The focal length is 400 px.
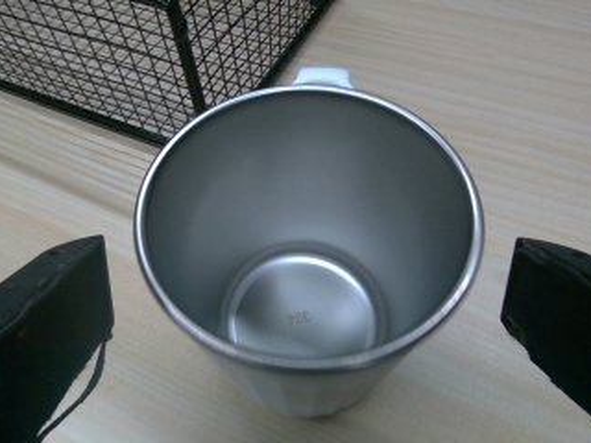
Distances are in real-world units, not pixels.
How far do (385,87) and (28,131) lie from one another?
0.242m

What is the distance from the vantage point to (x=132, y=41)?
306 millimetres

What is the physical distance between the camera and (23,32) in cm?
31.4

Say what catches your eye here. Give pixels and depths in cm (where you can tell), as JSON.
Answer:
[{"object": "bench", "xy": [488, 102], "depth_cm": 26.6}, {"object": "steel cup", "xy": [309, 250]}, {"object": "black wire basket", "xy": [156, 47]}]

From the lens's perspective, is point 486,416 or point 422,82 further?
point 422,82

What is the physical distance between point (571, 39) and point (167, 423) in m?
0.357

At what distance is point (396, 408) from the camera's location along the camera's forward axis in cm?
16.9

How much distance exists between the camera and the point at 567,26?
1.008 ft

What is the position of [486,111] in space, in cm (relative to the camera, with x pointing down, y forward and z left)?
(-6.9, 26.1, -12.0)

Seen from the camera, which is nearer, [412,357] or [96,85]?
[412,357]

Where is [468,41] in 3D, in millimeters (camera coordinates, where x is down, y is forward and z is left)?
(-131, 300, -125)

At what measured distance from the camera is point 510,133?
9.86 inches

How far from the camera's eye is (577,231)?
0.214 m

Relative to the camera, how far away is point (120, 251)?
0.208m

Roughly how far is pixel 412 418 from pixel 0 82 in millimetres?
340

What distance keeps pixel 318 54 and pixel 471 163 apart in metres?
0.135

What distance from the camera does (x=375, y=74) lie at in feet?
0.924

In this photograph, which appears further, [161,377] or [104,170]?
[104,170]
